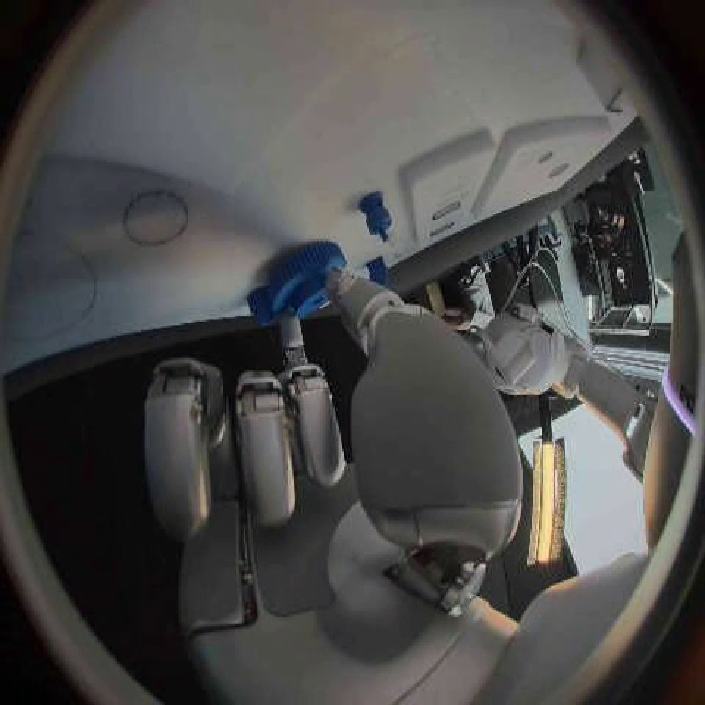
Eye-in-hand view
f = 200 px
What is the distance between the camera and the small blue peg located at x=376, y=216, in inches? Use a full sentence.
Relative to the camera, the small blue peg located at x=376, y=216 sits at a depth of 3.9 in.
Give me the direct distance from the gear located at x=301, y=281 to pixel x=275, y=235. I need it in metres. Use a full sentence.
Taking depth into account, the gear located at x=301, y=281 and pixel x=275, y=235 are 0.036 m apart.
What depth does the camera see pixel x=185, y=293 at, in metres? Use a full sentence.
In camera coordinates, pixel x=185, y=293 has a depth of 0.092 m.
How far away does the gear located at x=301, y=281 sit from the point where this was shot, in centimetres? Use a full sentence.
Relative to the camera, the gear located at x=301, y=281 sits at a depth of 12.8 cm.
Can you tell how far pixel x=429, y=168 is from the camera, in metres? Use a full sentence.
From where the picture was taken, pixel x=429, y=168 is about 0.079 m away.
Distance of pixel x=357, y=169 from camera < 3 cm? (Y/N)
N.
